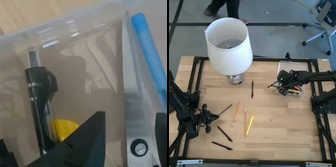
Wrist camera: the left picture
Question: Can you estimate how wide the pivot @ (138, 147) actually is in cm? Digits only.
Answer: 1.2

